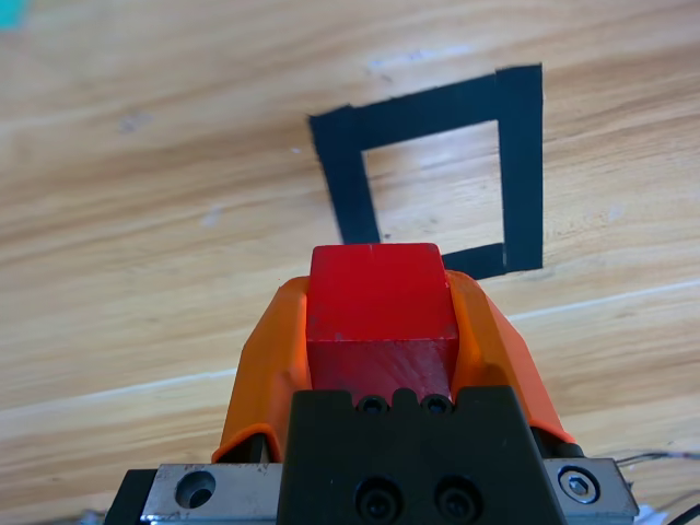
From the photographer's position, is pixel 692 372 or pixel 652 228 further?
pixel 692 372

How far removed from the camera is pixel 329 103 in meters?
0.188

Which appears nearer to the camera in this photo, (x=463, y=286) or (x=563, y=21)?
(x=463, y=286)

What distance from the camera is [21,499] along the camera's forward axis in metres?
0.316

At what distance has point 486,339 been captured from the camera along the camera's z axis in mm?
102

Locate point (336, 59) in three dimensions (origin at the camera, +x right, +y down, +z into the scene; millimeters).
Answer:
(-5, -87, 180)

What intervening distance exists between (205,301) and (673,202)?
0.813 feet

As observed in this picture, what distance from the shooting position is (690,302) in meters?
0.243

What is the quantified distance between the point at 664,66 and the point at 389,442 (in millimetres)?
207

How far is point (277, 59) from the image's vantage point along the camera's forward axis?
17.9cm

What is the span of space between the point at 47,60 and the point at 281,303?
0.156m

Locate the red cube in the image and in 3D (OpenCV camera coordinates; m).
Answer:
[380, 317], at (0.008, 0.014, 0.115)

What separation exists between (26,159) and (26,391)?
0.154 meters

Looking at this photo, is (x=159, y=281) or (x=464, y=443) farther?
(x=159, y=281)

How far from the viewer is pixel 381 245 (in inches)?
5.27

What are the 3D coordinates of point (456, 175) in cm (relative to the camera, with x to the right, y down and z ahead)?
(5.1, -4.3, 20.5)

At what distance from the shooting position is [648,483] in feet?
1.053

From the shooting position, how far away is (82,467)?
0.987ft

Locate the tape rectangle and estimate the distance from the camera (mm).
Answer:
(522, 164), 203 mm
